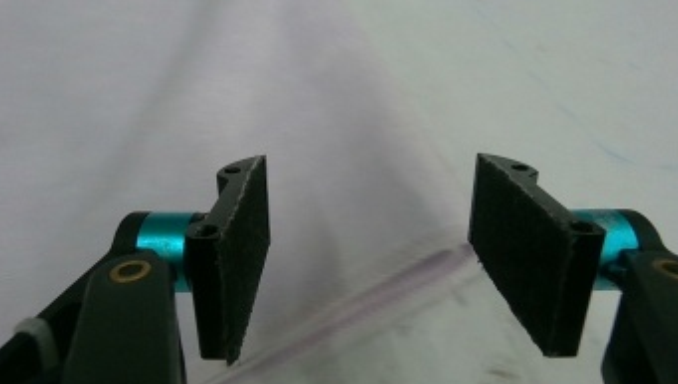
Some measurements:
> depth from camera for the towel near (104, 84)
In mm, please.
That's 176 millimetres.
> Can you tell how far pixel (354, 229) is from the camera? In mm, please.
Somewhere near 153 millimetres.
> How long would a straight line from the towel near (104, 84) to pixel (337, 333) be? In mm, please.
Just about 137 millimetres.
> Q: distance between pixel (354, 229) and pixel (424, 229)? In mm, please.
Best guess: 25 millimetres.
> Work out how far pixel (424, 229) is from the camera's viewpoint. In mm, please.
Looks like 154 millimetres.
> need distance pixel (142, 257) to pixel (34, 136)
In mm, please.
Roughly 135 millimetres.
> Say which is more distant from the camera: pixel (142, 257) or pixel (50, 138).
Probably pixel (50, 138).
> What distance is there between pixel (434, 339) and pixel (50, 138)? In mm, please.
It comes to 162 millimetres.
